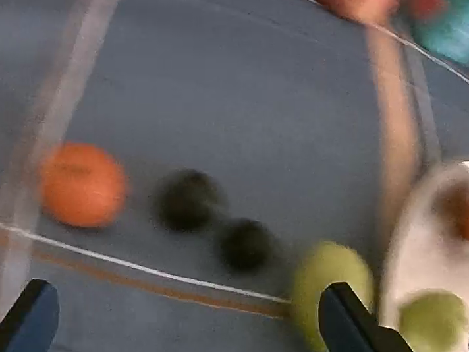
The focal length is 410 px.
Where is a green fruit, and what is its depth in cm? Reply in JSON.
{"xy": [329, 262], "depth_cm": 17.0}
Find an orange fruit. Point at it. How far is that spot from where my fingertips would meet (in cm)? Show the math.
Where the fingertips would meet: pixel (183, 279), depth ≈ 13.1 cm
Orange fruit: pixel (83, 184), depth ≈ 16.1 cm
Forward = object depth − fingertip depth = 16.1 − 13.1 = 3.0 cm
Right of the fingertips ≈ -4.1 cm
Down from the fingertips ≈ -3.0 cm
Straight-line distance = √(forward² + right² + down²) = √(3.0² + (-4.1)² + (-3.0)²) = 5.9 cm
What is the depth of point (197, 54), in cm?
22.9
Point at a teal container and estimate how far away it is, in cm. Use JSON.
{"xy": [468, 20], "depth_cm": 25.6}
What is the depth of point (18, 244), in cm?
16.9
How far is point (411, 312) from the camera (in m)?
0.175
